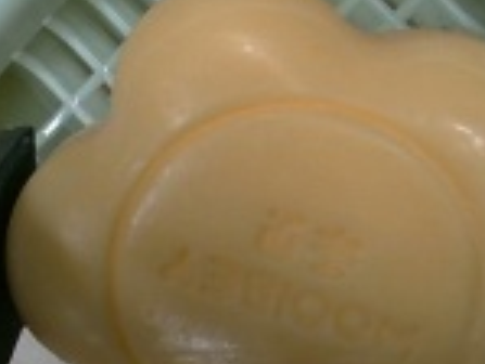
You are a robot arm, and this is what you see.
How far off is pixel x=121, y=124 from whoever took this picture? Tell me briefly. Looking through the camera, pixel x=121, y=124 is about 7.4 cm away.
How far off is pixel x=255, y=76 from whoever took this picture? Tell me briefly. Looking through the camera, pixel x=255, y=76 is about 7.1 cm away.
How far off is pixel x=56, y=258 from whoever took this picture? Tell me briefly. Looking through the camera, pixel x=56, y=258 is about 7.6 cm away.
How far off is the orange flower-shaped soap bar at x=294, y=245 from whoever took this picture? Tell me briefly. Looking through the camera, the orange flower-shaped soap bar at x=294, y=245 is about 7.1 cm away.
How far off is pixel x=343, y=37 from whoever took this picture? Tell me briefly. Looking through the camera, pixel x=343, y=37 is about 7.5 cm away.
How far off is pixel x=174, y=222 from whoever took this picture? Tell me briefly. Looking through the camera, pixel x=174, y=222 is about 7.1 cm away.
